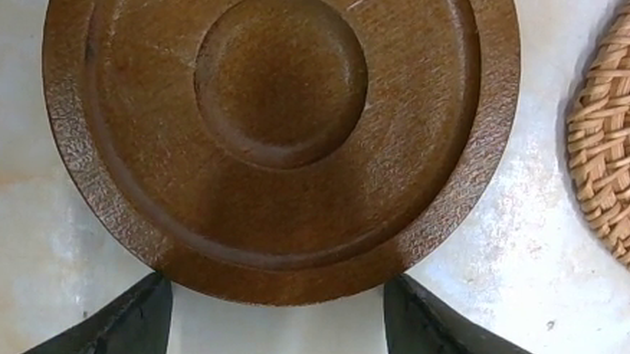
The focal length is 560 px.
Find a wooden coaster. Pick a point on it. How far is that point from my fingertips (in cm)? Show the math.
Where the fingertips would meet: pixel (278, 289), depth ≈ 14.9 cm
Wooden coaster: pixel (282, 49), depth ≈ 13.1 cm
Ahead = object depth − fingertip depth = 13.1 − 14.9 = -1.8 cm
Right of the fingertips ≈ 0.1 cm
Down from the fingertips ≈ -5.8 cm
Distance = √(ahead² + right² + down²) = √((-1.8)² + 0.1² + (-5.8)²) = 6.1 cm
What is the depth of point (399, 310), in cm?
13.4
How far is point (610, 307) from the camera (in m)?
0.151
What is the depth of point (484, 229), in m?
0.147
